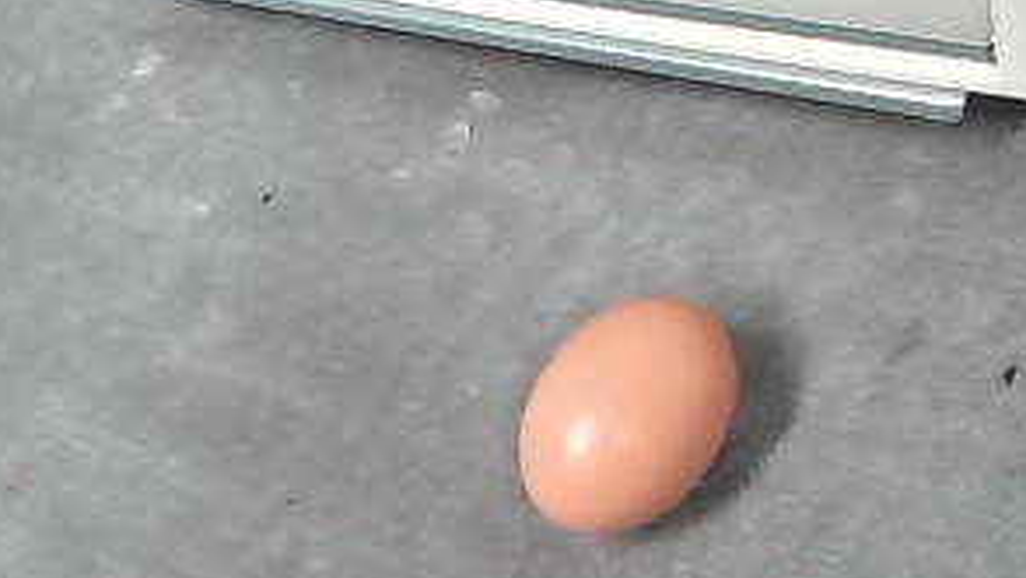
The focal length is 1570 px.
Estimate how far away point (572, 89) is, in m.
0.432
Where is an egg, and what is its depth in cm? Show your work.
Pixel: (635, 415)
Edges: (571, 531), (687, 299)
Apparent span = √((687 - 571)² + (531 - 299)²) = 259 px
True span ≈ 5.8 cm
Depth = focal length × true span / apparent span = 1570 × 5.8 / 259 = 35.2 cm
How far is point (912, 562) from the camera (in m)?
0.339
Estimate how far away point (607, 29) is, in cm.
39.7
